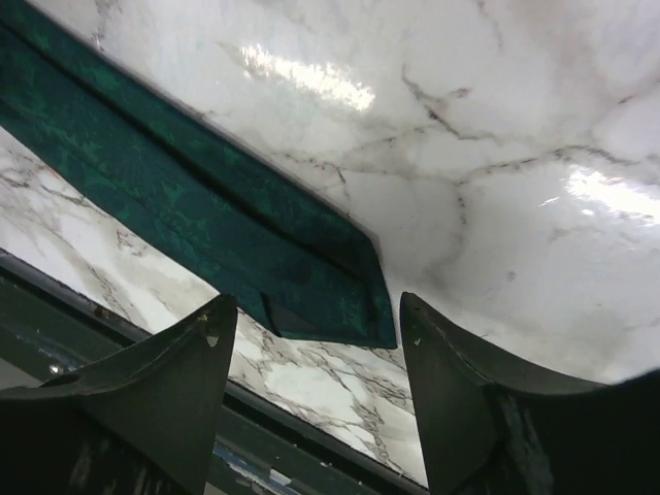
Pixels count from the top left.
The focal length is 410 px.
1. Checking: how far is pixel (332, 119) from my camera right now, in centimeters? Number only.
13.4
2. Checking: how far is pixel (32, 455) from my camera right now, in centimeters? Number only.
5.3
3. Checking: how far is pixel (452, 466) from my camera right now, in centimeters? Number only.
8.6
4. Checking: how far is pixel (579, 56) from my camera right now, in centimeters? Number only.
10.1
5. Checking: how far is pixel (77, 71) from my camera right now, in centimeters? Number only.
16.1
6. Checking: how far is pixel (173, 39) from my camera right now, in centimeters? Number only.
14.0
